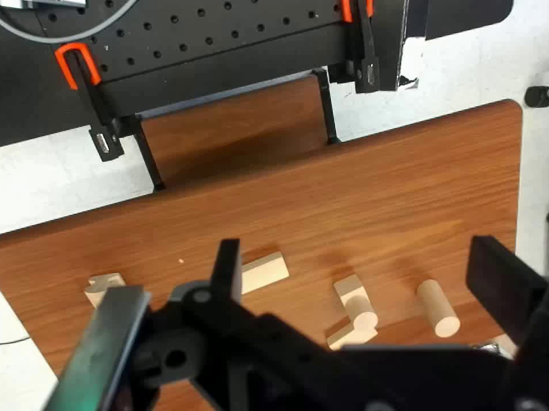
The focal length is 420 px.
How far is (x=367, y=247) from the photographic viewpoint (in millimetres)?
502

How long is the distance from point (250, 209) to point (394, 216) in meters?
0.170

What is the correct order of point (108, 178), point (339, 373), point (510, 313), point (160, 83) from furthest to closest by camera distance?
point (108, 178) → point (160, 83) → point (510, 313) → point (339, 373)

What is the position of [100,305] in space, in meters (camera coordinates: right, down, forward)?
(-0.044, 0.025, 0.108)

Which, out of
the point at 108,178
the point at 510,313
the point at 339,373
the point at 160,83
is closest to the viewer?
the point at 339,373

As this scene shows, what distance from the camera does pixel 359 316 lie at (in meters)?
0.478

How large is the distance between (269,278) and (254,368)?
0.403 meters

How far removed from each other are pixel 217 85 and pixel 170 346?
14.57 inches

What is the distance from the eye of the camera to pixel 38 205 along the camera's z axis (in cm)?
126.7

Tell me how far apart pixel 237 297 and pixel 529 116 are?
5.071 feet

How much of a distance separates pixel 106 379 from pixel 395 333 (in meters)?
0.556

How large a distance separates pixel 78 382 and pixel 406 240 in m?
0.467

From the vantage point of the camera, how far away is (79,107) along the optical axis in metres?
0.438

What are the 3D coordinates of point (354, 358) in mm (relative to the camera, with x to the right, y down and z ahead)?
(17, 33, 90)

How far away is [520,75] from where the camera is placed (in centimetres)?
131.7

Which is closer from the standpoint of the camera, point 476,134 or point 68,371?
point 68,371

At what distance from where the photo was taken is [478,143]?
1.529 ft

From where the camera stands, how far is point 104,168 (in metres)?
1.245

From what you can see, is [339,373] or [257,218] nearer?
[339,373]

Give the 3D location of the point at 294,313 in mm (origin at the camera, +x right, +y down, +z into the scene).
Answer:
(26, 136, 528)

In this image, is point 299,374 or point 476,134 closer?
point 299,374

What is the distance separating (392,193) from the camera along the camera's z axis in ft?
1.558

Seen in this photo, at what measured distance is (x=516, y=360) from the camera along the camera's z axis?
8.1 centimetres
